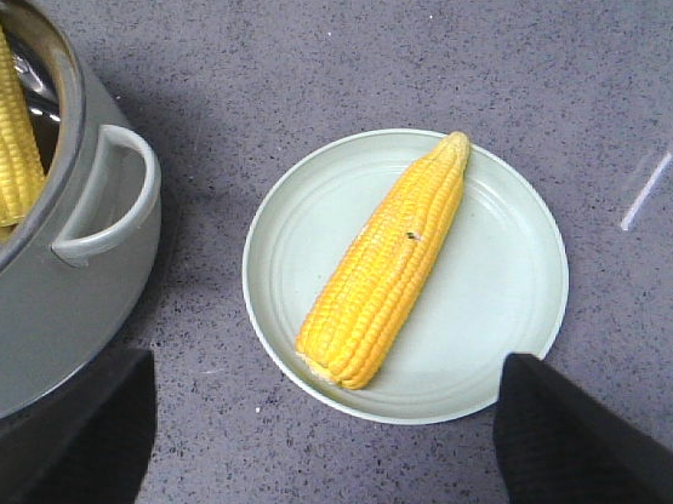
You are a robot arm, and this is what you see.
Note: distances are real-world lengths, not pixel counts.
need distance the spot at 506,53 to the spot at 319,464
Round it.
about 33 centimeters
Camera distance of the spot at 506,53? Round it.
about 47 centimeters
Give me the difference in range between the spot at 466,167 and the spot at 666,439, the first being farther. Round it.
about 6 centimeters
